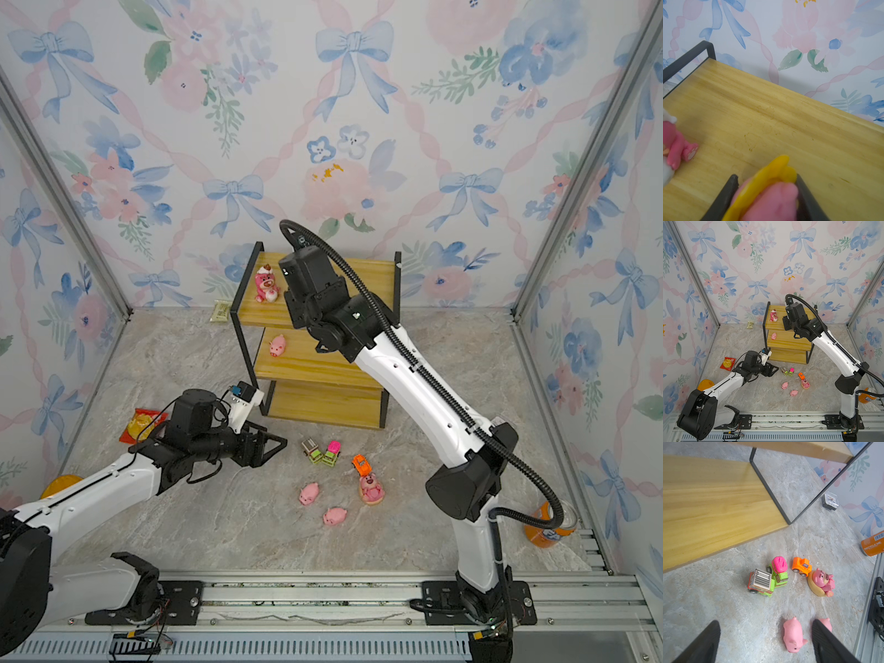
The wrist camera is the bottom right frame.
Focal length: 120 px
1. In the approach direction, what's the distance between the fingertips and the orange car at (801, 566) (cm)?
Approximately 16.6 cm.
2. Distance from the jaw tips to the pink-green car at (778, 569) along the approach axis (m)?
Approximately 0.128 m.
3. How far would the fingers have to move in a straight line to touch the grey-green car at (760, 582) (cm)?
Approximately 9.7 cm.
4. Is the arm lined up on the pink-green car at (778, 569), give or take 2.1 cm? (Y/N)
N.
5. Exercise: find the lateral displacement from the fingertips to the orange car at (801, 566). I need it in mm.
Right: 80 mm.
